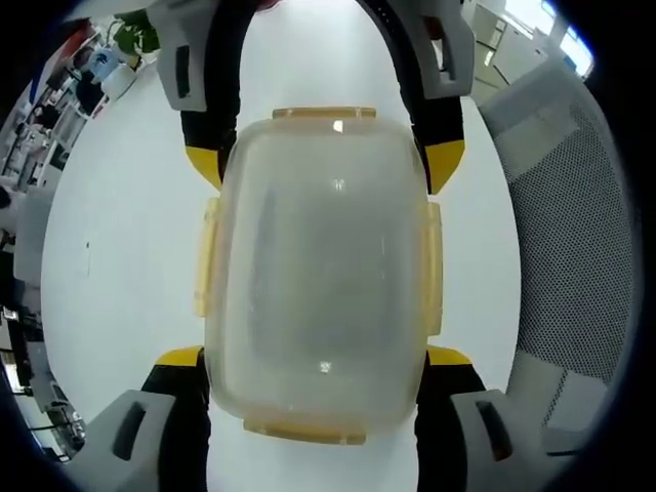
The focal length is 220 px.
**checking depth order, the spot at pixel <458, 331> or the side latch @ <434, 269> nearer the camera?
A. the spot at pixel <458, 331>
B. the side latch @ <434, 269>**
B.

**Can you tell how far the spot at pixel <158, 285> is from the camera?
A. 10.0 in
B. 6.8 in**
B.

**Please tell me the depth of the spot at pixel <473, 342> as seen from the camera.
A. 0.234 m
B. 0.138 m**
B.

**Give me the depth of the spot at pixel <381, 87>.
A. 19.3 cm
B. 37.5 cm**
A.

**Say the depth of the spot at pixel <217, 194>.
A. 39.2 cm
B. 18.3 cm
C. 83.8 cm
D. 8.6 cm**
B.

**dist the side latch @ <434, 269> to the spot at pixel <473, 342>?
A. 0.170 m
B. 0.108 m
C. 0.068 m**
B.

